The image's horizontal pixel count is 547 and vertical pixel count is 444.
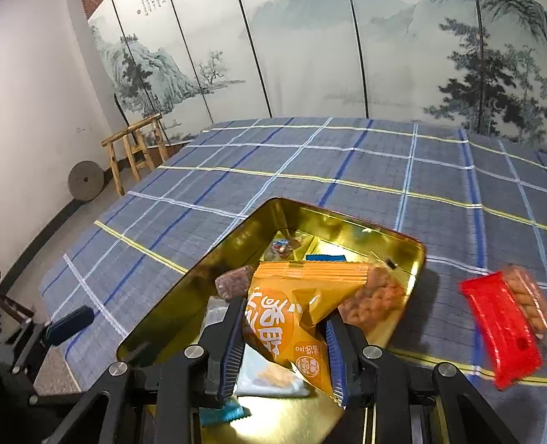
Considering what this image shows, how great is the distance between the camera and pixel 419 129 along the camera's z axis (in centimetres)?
46.5

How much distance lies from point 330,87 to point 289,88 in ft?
0.672

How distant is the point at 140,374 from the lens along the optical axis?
62mm

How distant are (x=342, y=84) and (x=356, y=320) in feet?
3.513

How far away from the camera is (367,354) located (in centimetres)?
6.7

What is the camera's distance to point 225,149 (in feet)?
1.892

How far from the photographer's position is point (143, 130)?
1.876 m

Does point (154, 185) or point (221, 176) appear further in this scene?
point (154, 185)

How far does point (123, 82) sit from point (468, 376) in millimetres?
2356

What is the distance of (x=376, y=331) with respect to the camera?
0.588ft

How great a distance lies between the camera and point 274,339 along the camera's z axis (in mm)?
87

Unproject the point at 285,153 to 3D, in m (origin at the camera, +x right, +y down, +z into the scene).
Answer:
(0.022, -0.133, 0.485)

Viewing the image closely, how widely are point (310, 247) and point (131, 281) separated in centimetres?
24.6

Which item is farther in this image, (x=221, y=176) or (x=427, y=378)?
(x=221, y=176)

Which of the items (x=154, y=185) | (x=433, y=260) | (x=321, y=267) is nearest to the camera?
(x=321, y=267)

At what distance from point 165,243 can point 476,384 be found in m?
0.408

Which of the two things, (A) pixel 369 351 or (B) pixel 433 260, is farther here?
(B) pixel 433 260

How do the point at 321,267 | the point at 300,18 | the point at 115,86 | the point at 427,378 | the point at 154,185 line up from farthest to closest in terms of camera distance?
the point at 115,86 > the point at 300,18 > the point at 154,185 > the point at 321,267 > the point at 427,378

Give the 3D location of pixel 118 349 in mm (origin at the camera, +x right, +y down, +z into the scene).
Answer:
(-138, 109, 174)

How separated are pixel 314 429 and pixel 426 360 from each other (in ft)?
0.343

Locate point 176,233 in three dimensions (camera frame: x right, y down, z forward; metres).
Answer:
(-0.146, 0.016, 0.369)

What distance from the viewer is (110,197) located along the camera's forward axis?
7.599 ft

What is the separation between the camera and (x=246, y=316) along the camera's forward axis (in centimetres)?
9.5
